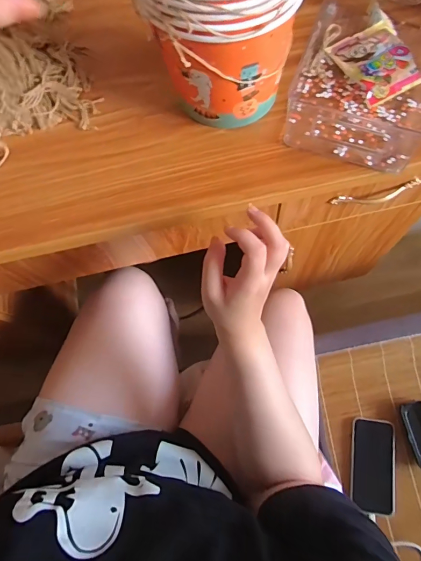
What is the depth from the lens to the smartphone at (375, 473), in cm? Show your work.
Edge pixels: (374, 419), (372, 515)
Physical size across the view ≈ 17.4 cm
Size in the image = √((374 − 372)² + (515 − 419)²) = 96 px
Focal length ≈ 370 px
Distance = focal length × physical size / size in the image = 370 × 17.4 / 96 = 67.1 cm
